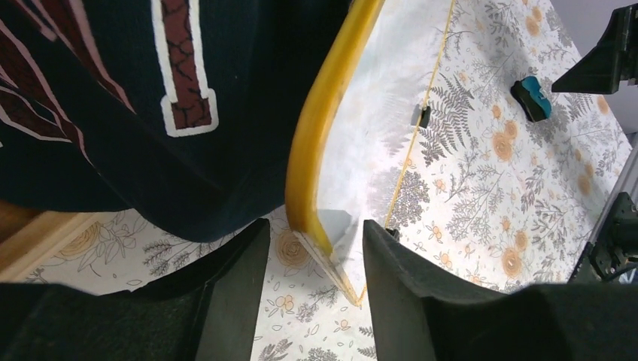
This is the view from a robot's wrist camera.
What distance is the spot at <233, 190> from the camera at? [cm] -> ~11.4 centimeters
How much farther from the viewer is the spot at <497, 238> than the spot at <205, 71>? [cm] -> ~37.2 centimeters
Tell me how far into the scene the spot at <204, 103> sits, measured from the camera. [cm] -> ~7.7 centimeters
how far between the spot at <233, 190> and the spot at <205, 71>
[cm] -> ~5.0 centimeters
